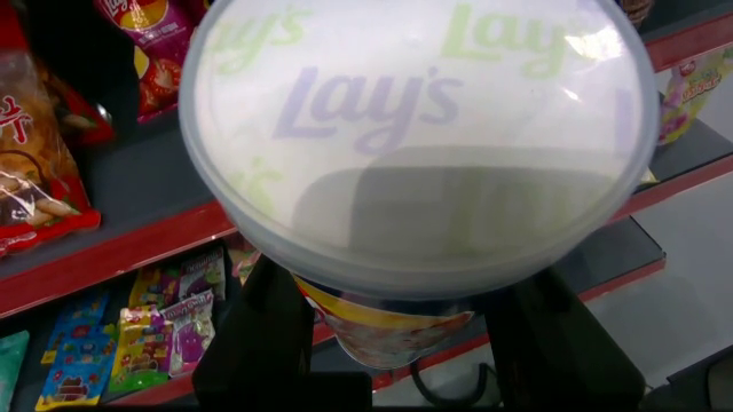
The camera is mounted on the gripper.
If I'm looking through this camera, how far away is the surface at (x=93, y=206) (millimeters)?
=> approximately 407 mm
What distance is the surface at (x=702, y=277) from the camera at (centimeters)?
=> approximately 121.2 cm
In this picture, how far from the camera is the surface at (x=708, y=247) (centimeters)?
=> approximately 125.8 cm
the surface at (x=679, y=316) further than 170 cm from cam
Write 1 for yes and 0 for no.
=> 0
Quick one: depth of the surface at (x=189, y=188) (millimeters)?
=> approximately 396 mm
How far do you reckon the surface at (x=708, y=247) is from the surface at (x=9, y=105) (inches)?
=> approximately 69.6 in
